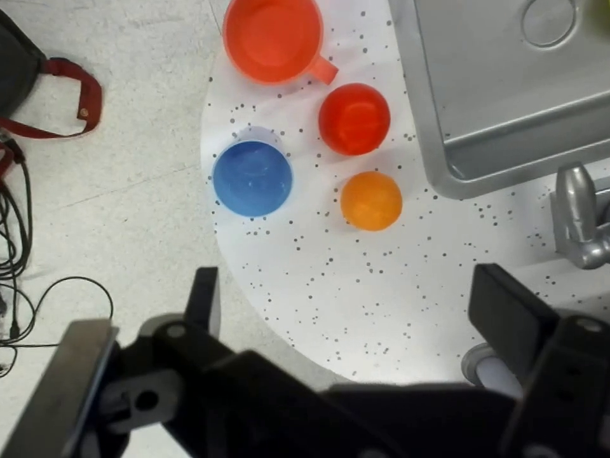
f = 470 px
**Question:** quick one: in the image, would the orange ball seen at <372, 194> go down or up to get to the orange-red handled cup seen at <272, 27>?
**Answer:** Up

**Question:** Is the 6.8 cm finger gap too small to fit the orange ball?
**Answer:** No

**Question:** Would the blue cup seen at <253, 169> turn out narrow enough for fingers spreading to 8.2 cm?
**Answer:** Yes

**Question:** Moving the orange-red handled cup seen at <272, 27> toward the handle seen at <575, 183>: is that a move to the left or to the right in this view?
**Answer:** Right

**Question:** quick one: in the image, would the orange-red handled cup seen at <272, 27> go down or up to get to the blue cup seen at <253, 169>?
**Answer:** Down

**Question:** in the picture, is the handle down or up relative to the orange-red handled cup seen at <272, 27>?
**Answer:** Down

